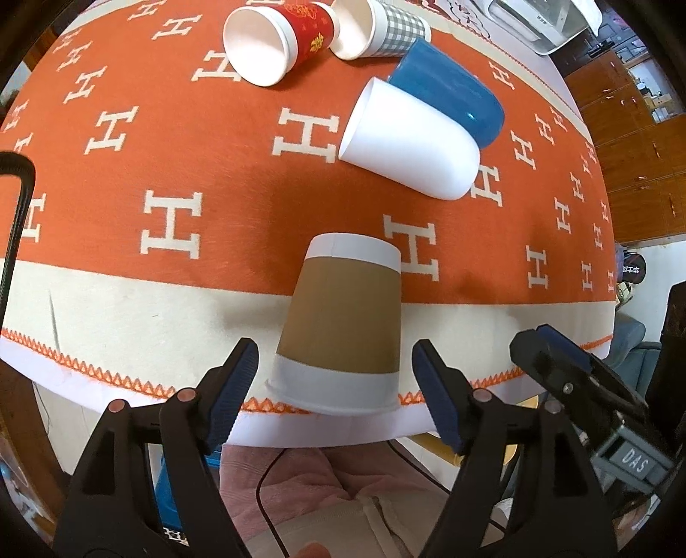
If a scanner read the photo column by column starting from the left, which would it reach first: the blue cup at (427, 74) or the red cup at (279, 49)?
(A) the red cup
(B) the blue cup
(A)

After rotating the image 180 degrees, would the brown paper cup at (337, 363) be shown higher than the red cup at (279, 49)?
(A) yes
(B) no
(A)

